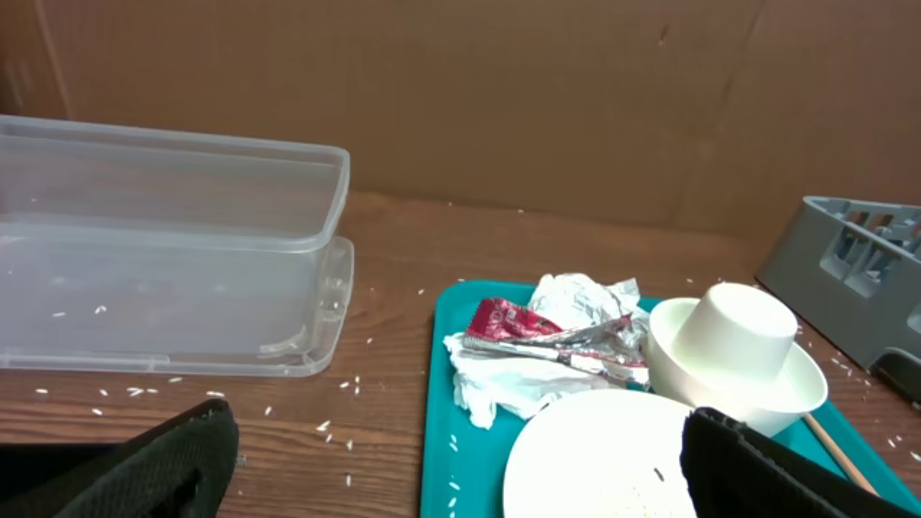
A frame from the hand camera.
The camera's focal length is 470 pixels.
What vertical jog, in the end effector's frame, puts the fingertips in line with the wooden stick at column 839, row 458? down 18.9 cm
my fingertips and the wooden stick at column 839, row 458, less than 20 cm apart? no
